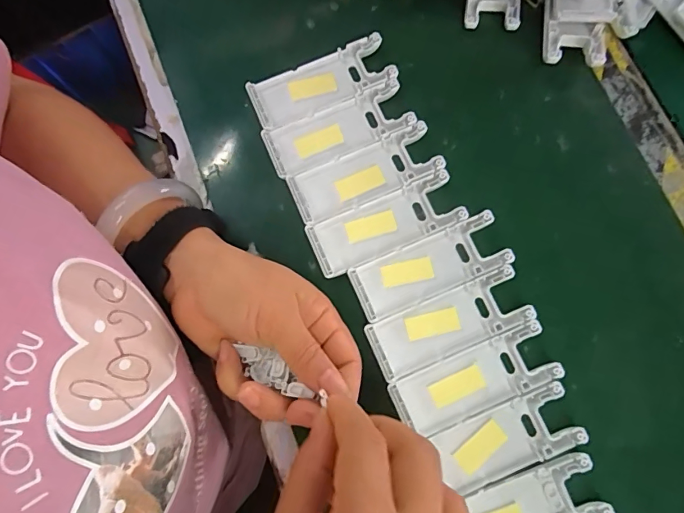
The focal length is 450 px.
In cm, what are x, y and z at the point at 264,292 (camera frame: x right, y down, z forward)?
(-4.2, 2.0, 24.4)

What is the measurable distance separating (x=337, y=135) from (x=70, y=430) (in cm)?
24.2

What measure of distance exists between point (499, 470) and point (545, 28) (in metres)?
0.307

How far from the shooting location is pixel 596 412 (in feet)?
0.942

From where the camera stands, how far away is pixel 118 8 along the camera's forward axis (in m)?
0.366

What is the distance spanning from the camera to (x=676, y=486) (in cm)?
27.5

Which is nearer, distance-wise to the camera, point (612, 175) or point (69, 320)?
point (69, 320)

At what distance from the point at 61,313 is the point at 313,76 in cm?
23.9

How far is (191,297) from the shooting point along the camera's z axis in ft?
0.807

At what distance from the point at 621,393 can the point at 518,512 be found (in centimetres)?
10.1

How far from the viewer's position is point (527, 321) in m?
0.289

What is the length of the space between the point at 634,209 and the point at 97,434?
35.1 centimetres

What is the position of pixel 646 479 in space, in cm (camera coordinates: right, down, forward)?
(18.8, 13.7, 27.7)

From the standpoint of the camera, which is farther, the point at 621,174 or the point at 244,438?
the point at 244,438

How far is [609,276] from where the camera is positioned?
0.998 ft

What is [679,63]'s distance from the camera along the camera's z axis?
346 mm

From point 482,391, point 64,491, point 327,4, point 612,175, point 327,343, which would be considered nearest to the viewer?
point 64,491

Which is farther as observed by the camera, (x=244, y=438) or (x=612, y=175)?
(x=244, y=438)

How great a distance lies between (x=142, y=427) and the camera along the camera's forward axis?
209mm

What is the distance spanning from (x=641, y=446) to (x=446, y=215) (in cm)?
18.9

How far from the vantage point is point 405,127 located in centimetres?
32.0

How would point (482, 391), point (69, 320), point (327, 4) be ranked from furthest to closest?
point (327, 4) > point (482, 391) > point (69, 320)

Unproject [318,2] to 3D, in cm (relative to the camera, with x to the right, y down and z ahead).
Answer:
(-1.9, -20.6, 36.4)
